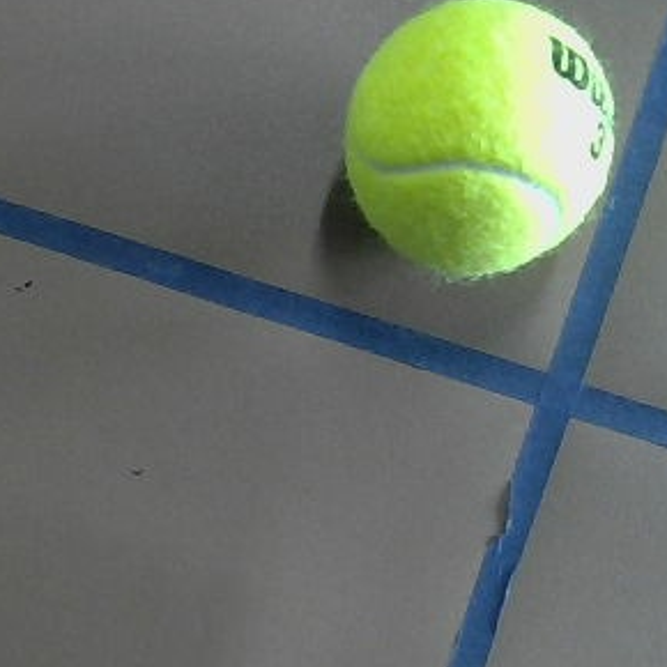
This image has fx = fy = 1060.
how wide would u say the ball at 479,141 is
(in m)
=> ~0.066 metres.
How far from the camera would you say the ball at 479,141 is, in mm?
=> ~248 millimetres.
